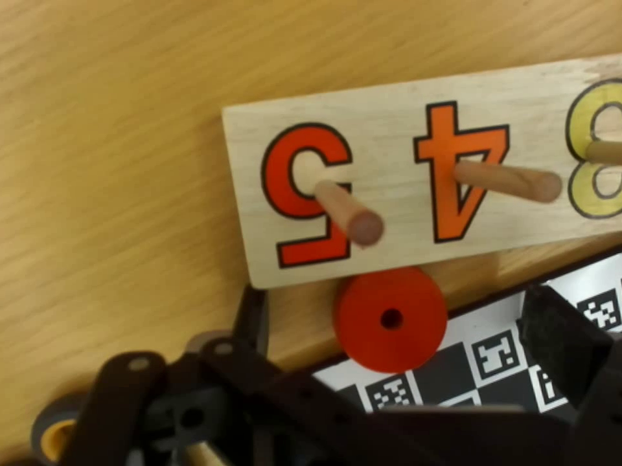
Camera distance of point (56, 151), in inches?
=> Roughly 5.3 in
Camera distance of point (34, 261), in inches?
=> Roughly 5.6 in
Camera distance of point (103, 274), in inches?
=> Roughly 5.8 in
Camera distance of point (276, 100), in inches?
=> Roughly 5.1 in
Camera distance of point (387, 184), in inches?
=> Roughly 5.4 in
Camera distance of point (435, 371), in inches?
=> Roughly 6.5 in
